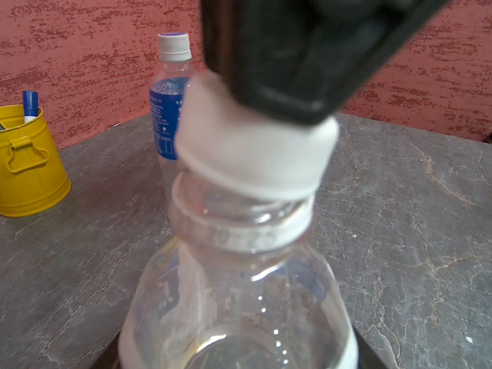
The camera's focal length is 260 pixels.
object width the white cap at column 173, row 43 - 3.0 cm.
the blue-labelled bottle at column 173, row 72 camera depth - 25.8 cm.
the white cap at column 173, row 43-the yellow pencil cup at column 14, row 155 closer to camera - The white cap.
